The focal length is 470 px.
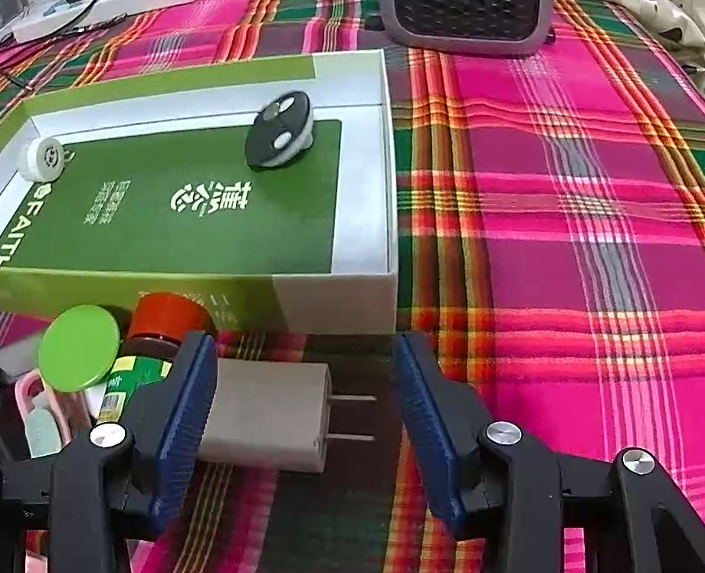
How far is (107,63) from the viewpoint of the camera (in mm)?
322

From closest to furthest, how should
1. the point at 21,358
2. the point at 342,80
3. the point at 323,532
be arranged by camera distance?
the point at 323,532 < the point at 21,358 < the point at 342,80

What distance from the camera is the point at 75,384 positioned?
128 millimetres

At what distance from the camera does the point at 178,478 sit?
8.0 cm

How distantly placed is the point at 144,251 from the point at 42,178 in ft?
0.318

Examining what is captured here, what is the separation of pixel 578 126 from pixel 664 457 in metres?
0.179

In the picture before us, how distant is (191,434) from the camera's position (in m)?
0.090

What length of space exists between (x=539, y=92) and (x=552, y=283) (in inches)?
5.65

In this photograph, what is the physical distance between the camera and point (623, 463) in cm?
7.3

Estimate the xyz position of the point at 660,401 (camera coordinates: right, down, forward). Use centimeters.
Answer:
(11.1, 4.4, 14.0)

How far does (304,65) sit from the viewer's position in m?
0.227

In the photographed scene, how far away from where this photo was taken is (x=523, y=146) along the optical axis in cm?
22.1

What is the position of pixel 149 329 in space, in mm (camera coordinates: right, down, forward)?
(-64, 15, 141)

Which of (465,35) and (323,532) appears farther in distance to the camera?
(465,35)

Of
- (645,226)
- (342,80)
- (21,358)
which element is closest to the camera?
(21,358)

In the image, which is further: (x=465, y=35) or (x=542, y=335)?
(x=465, y=35)

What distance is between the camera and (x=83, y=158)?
242mm

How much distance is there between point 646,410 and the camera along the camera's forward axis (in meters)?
0.139

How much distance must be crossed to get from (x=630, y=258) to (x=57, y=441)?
0.225 meters

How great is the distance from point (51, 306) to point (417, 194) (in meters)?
0.165

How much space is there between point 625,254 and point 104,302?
8.26 inches

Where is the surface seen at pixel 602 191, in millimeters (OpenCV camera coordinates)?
(120, -41, 199)

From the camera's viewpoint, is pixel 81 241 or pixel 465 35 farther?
pixel 465 35
